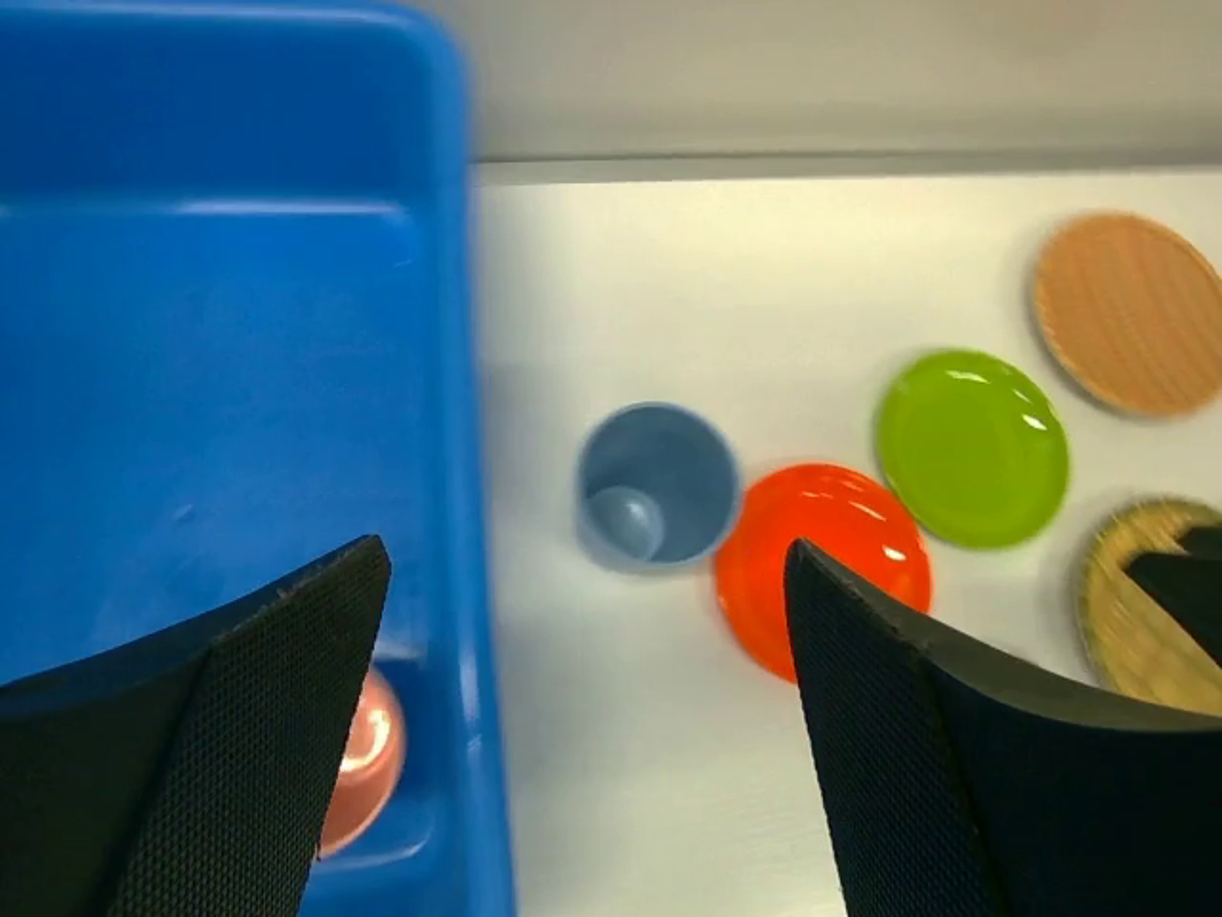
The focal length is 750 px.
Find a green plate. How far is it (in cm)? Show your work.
Pixel: (969, 438)
Edges: (900, 375), (1047, 522)
Span in pixels = √((1047 - 900)² + (522 - 375)²) = 208 px
Real span ≈ 14.8 cm
Depth = focal length × real span / span in pixels = 750 × 14.8 / 208 = 53.4 cm
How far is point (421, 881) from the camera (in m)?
0.415
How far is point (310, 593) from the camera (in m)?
0.113
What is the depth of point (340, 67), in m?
0.418
